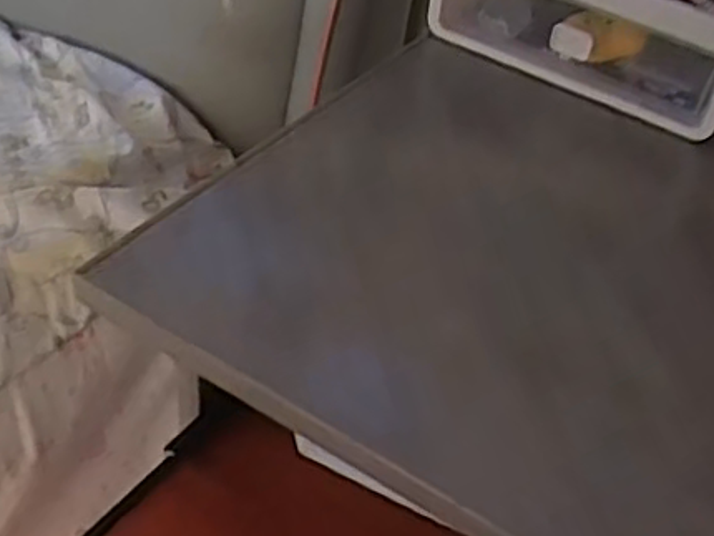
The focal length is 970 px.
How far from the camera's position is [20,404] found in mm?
805

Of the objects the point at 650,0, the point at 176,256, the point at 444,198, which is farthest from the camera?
the point at 650,0

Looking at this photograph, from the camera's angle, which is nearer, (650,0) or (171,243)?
(171,243)

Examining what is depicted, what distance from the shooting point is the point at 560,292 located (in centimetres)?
56.4

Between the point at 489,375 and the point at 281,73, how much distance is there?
1.812 ft

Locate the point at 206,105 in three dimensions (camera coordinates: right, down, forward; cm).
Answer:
(-15.9, -17.3, 103.6)

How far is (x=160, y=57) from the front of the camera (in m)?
1.03

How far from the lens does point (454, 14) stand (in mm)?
781

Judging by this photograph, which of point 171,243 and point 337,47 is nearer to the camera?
point 171,243

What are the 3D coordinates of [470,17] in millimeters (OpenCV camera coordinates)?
(92, -203, 779)

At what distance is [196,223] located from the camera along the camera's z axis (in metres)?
0.57

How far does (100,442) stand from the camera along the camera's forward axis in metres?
0.89

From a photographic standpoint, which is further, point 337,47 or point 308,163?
point 337,47

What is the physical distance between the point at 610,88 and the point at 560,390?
1.056 feet

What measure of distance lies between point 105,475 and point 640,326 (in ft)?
1.81

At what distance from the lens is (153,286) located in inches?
20.75

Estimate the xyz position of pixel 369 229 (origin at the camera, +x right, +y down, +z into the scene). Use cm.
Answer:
(0.8, -2.3, 59.1)

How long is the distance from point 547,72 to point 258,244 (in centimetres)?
30.7

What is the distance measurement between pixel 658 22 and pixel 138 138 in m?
0.49

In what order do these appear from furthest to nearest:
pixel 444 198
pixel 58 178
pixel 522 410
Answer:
pixel 58 178 > pixel 444 198 > pixel 522 410

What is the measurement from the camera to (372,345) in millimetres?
518

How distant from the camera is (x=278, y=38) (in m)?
0.95

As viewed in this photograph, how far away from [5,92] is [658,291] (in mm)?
702
